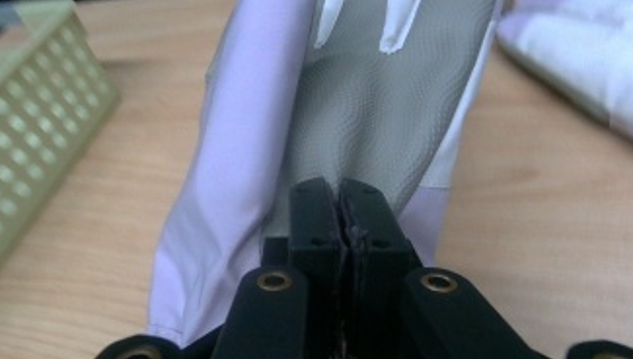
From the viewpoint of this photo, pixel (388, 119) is 5.3 in away.
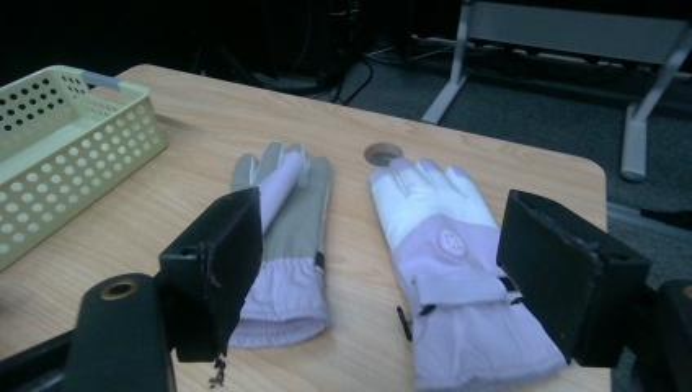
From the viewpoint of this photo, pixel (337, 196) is 16.1 in away.
